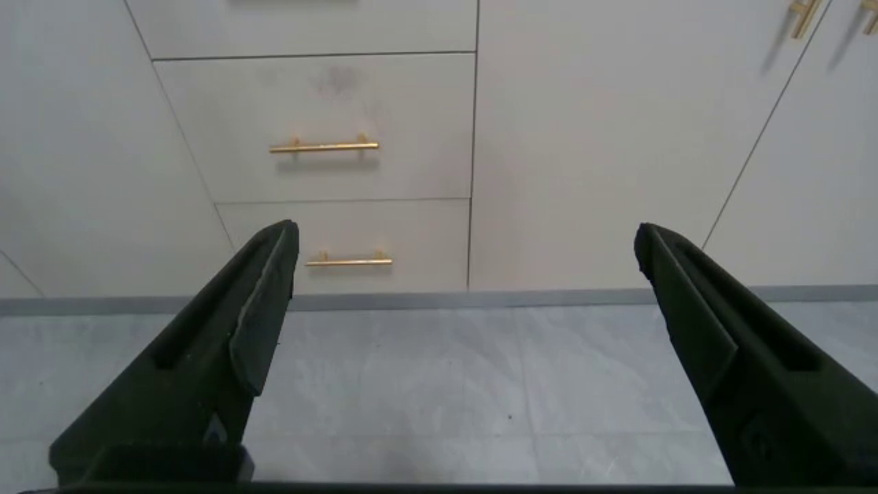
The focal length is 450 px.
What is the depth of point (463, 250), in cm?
84.2
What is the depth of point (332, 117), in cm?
64.4
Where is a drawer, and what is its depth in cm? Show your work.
Location: (251, 103)
Edges: (183, 131), (471, 125)
Size in pixels = √((471 − 183)² + (131 − 125)²) = 288 px
True size ≈ 42.0 cm
Depth = focal length × true size ÷ size in pixels = 450 × 42.0 ÷ 288 = 65.6 cm
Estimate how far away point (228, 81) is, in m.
0.601
